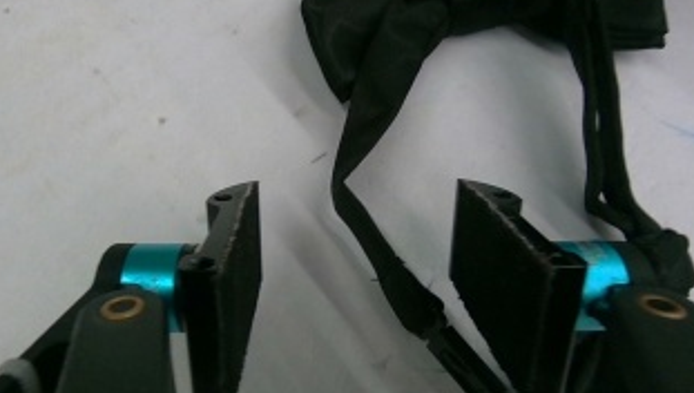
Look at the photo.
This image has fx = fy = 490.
- Tell me the distance from the viewpoint to point x=451, y=322.
a) 11.1 centimeters
b) 19.1 centimeters
- a
- Compute the depth of point x=83, y=284 in camera coordinates.
a) 22.7 centimeters
b) 15.8 centimeters
c) 11.0 centimeters
- c
- What distance separates point x=639, y=309 from the camera?
a) 6.5 centimeters
b) 12.6 centimeters
- a
- When you look at this photo, can you tell me which of the two, point x=518, y=74 or point x=92, y=237, is positioned farther away from the camera that took it?
a) point x=518, y=74
b) point x=92, y=237
- a
- How long would a straight line from point x=518, y=74 to point x=451, y=322 be?
a) 3.6 centimeters
b) 7.3 centimeters
c) 15.0 centimeters
- b
- distance from camera to point x=451, y=215?
a) 24.1 centimeters
b) 12.2 centimeters
- b
- Find the depth of point x=454, y=237.
a) 5.6 centimeters
b) 10.4 centimeters
- b
